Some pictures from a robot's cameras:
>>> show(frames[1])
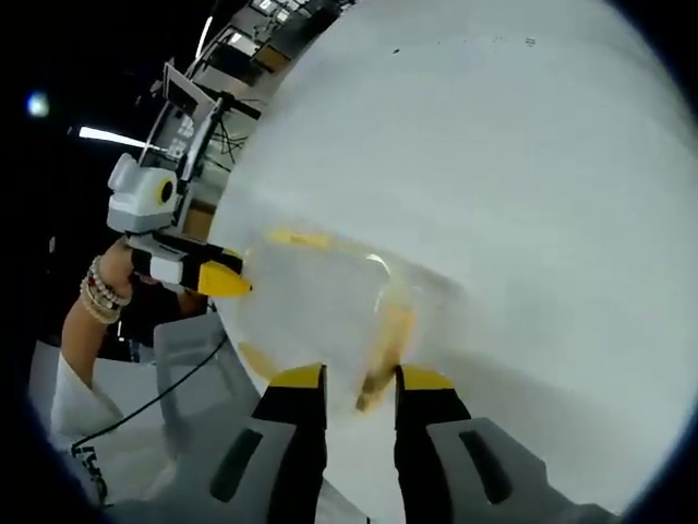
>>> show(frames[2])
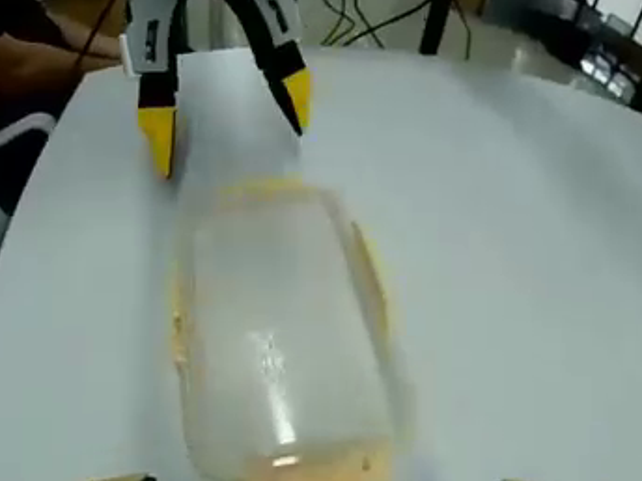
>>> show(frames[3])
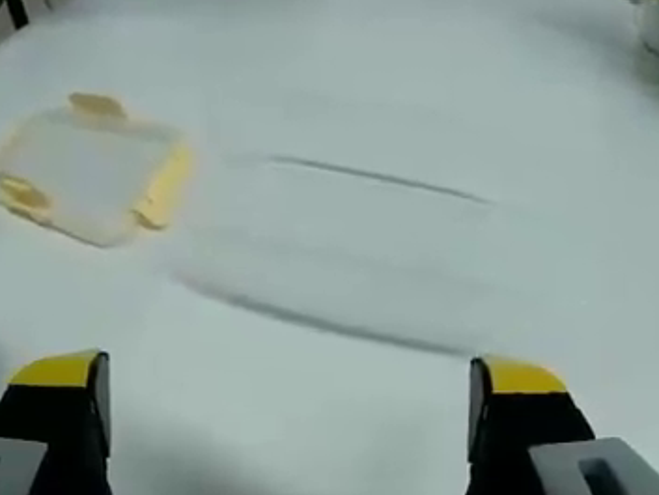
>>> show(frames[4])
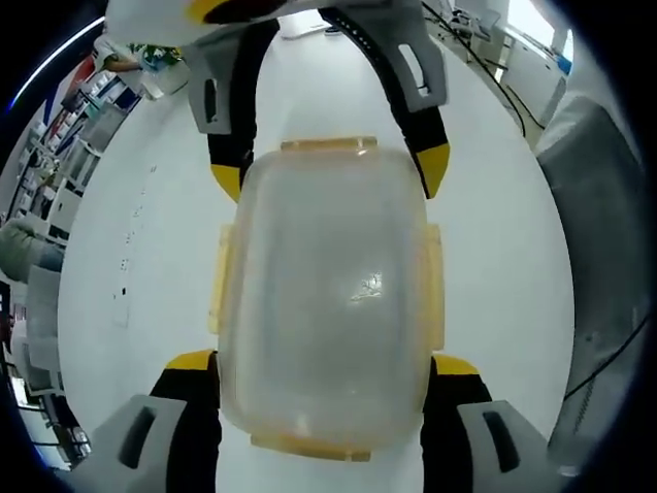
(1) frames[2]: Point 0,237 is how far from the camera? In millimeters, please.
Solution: 229 mm
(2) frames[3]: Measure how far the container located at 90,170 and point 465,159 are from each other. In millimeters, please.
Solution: 281 mm
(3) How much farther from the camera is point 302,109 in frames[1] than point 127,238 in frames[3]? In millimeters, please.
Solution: 169 mm
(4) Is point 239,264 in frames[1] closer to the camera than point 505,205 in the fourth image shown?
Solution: no
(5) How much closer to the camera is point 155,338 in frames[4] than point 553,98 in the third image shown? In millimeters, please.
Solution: 166 mm
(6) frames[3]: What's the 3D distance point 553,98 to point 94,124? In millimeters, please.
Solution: 443 mm
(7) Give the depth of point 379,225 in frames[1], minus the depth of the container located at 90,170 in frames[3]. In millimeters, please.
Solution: -33 mm
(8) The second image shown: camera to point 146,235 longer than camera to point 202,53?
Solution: no
